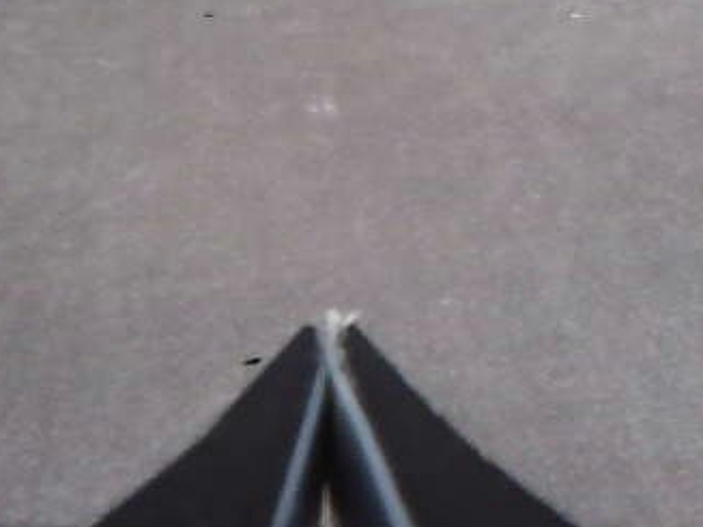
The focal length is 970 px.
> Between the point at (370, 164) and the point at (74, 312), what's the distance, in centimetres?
13.2 centimetres
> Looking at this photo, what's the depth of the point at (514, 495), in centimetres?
8.8 centimetres
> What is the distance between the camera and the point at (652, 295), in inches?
12.9 inches
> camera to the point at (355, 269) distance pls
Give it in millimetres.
330 millimetres
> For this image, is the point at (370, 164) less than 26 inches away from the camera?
Yes
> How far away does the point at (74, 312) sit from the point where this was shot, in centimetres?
30.8 centimetres
